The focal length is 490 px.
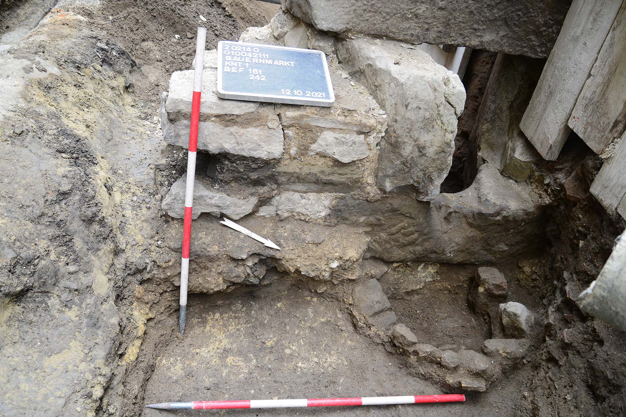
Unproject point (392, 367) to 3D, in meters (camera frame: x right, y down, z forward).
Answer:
(0.43, 0.86, 2.71)

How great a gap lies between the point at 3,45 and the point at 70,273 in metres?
2.33

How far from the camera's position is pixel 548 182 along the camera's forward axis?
2.96 meters

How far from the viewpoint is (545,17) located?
2.78 meters

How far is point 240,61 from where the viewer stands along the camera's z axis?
2.53 meters

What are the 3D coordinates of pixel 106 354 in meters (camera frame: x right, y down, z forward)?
(-0.88, 0.62, 2.11)

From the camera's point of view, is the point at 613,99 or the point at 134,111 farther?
the point at 134,111

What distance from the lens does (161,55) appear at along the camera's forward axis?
3.68m

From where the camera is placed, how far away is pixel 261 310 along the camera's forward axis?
2758mm

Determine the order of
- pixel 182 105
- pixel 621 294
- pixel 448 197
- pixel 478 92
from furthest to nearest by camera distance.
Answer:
pixel 478 92, pixel 448 197, pixel 182 105, pixel 621 294

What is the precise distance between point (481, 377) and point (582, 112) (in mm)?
1498

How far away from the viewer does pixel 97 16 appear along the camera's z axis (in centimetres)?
346

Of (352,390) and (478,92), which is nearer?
(352,390)

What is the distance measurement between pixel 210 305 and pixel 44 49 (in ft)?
5.71

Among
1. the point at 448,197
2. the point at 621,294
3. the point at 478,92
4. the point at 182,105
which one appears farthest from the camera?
the point at 478,92

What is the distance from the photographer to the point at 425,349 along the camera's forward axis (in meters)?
2.65

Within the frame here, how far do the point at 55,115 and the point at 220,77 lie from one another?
89 cm

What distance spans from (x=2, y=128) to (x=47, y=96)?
42 cm

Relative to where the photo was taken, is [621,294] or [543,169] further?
[543,169]

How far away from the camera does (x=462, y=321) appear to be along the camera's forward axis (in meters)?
3.05

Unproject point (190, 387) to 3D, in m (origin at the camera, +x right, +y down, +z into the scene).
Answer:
(-0.60, 0.87, 2.43)

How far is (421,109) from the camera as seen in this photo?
2.49 metres

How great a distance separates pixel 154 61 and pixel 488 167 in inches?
97.9
